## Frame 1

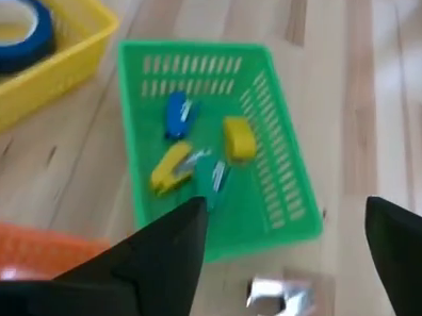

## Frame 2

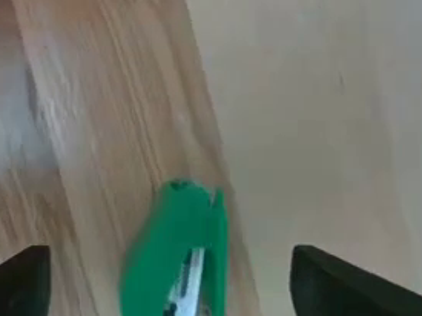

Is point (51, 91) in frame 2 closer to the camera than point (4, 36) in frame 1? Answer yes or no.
yes
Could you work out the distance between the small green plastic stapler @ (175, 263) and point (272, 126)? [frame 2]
about 0.045 m
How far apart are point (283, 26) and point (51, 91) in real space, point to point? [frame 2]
about 0.063 m
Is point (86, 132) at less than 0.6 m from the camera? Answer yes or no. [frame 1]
yes
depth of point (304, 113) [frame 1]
about 0.323 m
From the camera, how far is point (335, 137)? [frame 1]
about 0.320 m
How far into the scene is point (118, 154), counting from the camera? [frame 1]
about 0.266 m
